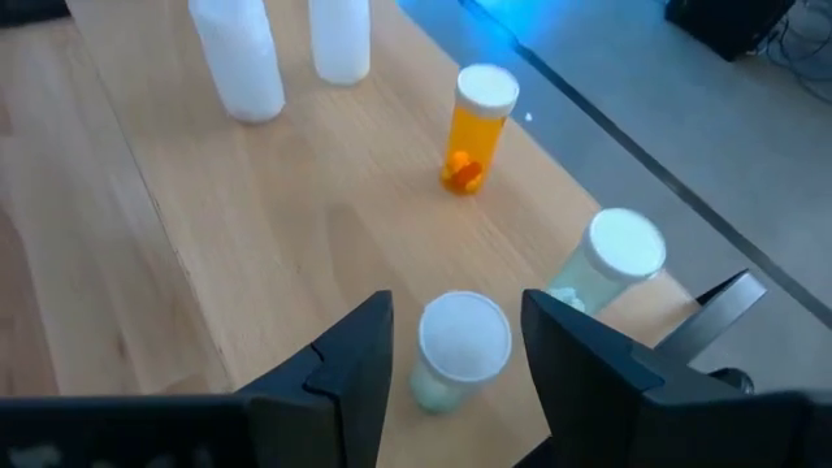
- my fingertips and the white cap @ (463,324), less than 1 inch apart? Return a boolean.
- True
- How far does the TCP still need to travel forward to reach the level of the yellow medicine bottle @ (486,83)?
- 9.0 centimetres.
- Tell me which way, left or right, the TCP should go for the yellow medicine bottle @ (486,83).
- Right.
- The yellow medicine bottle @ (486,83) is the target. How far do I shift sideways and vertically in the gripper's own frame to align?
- Right 1.5 centimetres / up 5.3 centimetres.
